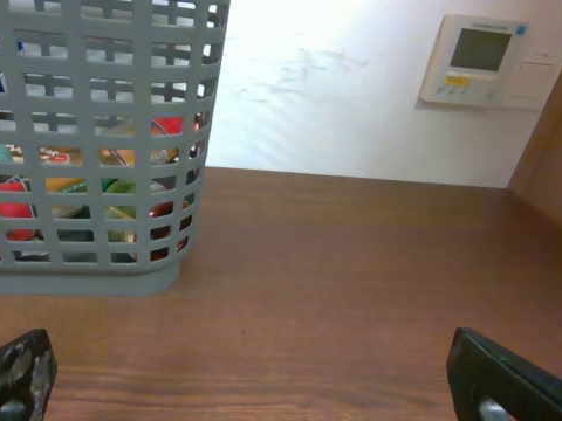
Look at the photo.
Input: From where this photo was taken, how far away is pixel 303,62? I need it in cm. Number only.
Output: 55
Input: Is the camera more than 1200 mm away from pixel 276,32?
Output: No.
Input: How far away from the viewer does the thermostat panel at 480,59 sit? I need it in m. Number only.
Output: 0.58
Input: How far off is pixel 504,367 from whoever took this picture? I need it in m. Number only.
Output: 0.08
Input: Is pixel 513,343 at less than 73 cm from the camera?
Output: Yes.
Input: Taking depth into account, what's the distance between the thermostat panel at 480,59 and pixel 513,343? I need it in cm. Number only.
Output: 42
